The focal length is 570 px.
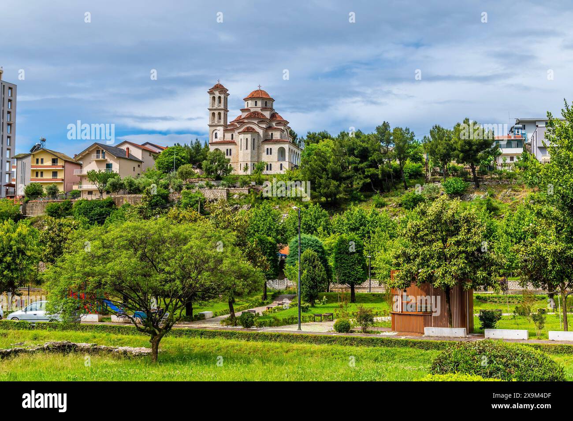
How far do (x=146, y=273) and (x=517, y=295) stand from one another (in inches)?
1348

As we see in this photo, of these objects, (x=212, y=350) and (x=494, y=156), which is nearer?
(x=212, y=350)

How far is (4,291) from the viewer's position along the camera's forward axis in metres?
48.3

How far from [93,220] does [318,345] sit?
57044mm

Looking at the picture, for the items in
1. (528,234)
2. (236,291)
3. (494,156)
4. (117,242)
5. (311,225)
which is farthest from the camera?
(494,156)

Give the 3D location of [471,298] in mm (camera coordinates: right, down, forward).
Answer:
(10098, 4815, 31266)

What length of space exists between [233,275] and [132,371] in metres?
7.95

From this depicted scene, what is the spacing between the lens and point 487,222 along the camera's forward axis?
52.9 m

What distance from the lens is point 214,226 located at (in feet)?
134

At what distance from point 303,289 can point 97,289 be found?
23.5 m

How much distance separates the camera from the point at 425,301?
102 feet

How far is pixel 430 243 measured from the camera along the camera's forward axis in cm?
3100

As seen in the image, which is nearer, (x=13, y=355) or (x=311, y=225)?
(x=13, y=355)

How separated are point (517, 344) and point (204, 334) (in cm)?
1958

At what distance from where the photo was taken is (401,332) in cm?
3134

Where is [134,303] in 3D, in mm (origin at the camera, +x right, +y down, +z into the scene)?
(-7526, 4610, 28375)

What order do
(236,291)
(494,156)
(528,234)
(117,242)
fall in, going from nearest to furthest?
(117,242), (236,291), (528,234), (494,156)

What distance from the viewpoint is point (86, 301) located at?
26.4 m

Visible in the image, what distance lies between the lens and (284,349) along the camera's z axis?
28.1 m

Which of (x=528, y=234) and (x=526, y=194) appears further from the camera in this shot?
(x=526, y=194)

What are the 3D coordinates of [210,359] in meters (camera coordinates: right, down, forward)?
(-3.52, 6.92, 26.66)

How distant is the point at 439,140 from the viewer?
78250 mm
